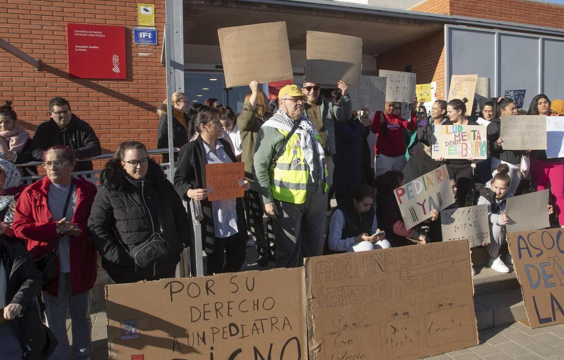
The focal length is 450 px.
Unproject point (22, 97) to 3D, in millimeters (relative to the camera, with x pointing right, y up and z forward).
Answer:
(-4225, 1350, 7544)

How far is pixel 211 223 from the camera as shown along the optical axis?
154 inches

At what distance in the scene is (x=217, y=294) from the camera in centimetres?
316

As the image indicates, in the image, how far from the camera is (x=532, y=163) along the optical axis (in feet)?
20.1

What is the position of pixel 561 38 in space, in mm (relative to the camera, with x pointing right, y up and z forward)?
(6947, 3509, 10716)

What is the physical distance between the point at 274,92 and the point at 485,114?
455cm

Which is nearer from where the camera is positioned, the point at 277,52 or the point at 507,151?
the point at 277,52

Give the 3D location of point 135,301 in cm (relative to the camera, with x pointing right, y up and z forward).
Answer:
(-96, -80, 303)

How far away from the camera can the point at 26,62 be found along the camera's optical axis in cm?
735

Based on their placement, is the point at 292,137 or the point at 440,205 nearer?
the point at 292,137

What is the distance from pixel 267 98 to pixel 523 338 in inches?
166

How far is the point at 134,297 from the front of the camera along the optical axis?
3024 millimetres

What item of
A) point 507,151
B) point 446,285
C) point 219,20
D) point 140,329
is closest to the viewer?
point 140,329

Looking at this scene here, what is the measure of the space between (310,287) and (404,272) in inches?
31.7

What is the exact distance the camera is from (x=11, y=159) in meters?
4.61

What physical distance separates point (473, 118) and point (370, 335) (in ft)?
14.2

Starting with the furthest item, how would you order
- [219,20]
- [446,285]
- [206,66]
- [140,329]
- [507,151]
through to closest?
1. [206,66]
2. [219,20]
3. [507,151]
4. [446,285]
5. [140,329]

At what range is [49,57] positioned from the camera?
299 inches

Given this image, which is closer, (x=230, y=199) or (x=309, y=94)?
(x=230, y=199)

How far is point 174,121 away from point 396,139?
291 centimetres

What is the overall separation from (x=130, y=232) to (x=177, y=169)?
2.51ft

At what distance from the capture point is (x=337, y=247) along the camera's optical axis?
178 inches

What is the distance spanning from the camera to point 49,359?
3.33 m
